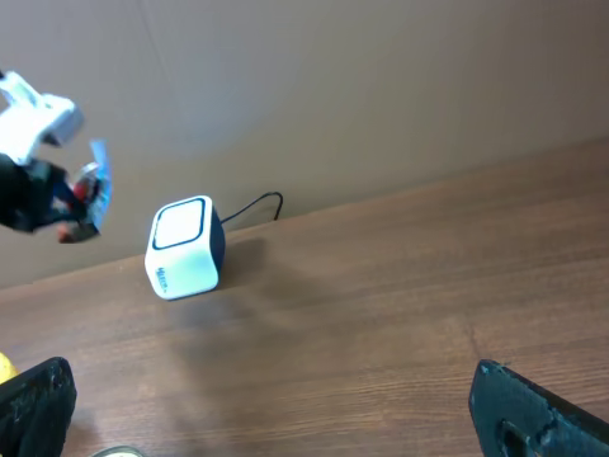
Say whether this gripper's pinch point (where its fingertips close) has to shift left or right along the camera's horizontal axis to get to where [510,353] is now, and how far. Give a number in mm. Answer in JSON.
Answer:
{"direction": "right", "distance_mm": 158}

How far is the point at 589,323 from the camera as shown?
320mm

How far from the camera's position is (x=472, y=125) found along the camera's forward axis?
589mm

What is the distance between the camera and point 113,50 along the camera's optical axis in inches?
21.65

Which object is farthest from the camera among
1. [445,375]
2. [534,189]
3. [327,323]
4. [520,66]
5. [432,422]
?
[520,66]

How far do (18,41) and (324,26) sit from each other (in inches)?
16.82

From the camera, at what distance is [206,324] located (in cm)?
45.2

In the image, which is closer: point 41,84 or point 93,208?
point 93,208

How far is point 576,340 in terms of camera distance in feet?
1.010

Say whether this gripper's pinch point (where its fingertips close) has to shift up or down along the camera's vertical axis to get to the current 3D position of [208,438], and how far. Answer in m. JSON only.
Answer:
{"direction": "down", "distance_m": 0.128}

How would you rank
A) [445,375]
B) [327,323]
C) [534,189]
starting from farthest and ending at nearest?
[534,189], [327,323], [445,375]

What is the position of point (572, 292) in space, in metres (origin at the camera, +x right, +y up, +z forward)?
(0.218, -0.052, 0.351)

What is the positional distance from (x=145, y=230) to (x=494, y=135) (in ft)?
1.830

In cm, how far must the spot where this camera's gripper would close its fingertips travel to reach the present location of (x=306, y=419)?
23.8

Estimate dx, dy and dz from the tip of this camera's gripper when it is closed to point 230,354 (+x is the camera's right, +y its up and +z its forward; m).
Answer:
(-0.065, -0.088, 0.300)

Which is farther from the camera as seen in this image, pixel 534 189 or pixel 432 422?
pixel 534 189

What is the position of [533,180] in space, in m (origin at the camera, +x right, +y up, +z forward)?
(0.283, 0.059, 0.532)

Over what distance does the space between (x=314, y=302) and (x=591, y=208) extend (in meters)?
0.304

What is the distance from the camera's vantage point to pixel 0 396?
0.068 m

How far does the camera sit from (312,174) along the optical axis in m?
0.628

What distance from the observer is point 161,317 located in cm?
48.8

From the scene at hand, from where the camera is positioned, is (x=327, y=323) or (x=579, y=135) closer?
(x=327, y=323)

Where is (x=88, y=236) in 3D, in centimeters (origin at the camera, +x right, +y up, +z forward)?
(-23.5, -0.9, 42.9)

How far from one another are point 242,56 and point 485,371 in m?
0.544

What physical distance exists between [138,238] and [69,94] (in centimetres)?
24.8

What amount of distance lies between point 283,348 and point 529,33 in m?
0.491

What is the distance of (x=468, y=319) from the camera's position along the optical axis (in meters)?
0.355
